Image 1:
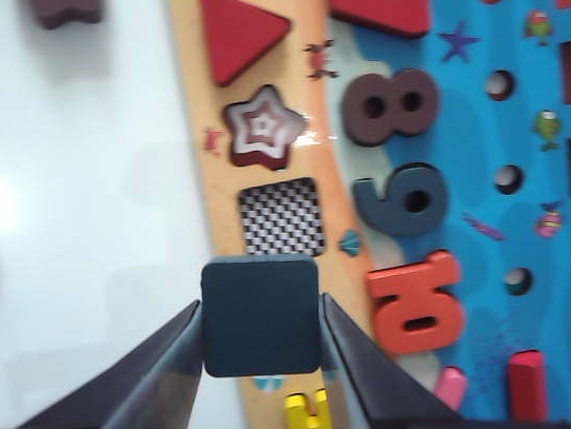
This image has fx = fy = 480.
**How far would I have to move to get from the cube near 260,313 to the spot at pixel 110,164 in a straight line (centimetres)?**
12.1 cm

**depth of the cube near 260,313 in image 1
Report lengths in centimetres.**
11.2 cm

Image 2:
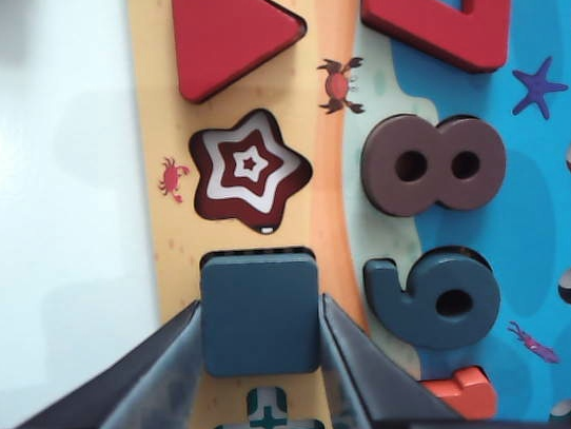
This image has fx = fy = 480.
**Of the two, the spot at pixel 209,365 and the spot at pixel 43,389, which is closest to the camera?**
the spot at pixel 209,365

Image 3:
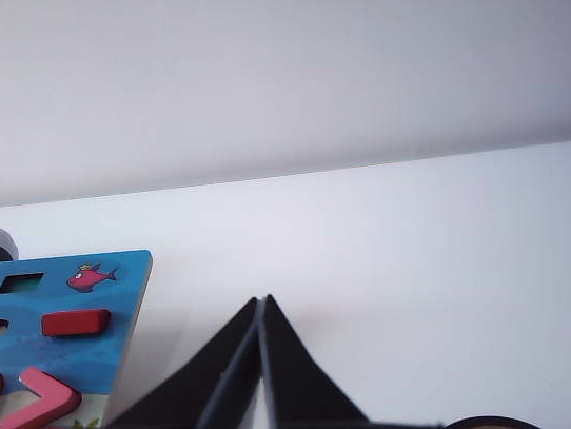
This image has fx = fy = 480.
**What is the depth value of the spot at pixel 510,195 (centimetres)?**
41.3 cm

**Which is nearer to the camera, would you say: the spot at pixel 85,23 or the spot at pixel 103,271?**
the spot at pixel 103,271

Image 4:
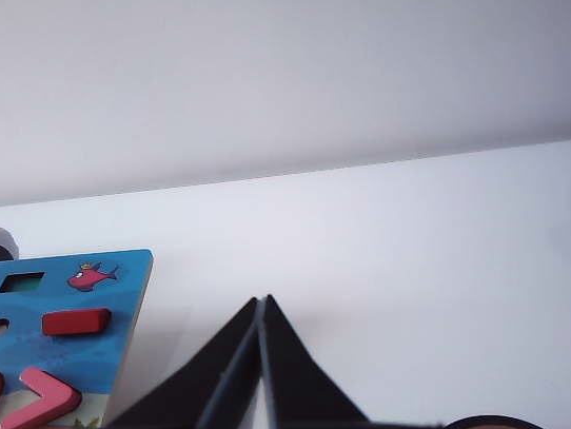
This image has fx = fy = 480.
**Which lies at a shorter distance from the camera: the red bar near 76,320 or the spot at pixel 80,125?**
the red bar near 76,320

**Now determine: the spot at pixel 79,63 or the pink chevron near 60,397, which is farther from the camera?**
the spot at pixel 79,63

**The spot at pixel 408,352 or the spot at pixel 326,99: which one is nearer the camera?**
the spot at pixel 408,352

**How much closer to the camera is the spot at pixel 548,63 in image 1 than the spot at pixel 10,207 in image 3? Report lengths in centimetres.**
36.7 cm

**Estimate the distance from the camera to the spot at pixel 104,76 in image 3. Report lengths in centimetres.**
51.7 cm

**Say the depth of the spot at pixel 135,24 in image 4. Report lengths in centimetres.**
49.0 cm

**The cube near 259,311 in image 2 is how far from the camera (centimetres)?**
11.7 cm

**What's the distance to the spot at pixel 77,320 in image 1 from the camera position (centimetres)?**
20.4 cm

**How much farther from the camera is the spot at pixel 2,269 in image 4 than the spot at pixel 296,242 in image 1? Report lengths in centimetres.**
8.1 cm

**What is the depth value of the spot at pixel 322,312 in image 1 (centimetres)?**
11.0 cm

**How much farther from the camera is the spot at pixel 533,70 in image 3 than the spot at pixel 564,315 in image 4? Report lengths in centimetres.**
22.1 cm

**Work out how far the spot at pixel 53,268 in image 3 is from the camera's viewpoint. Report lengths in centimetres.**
28.6 cm

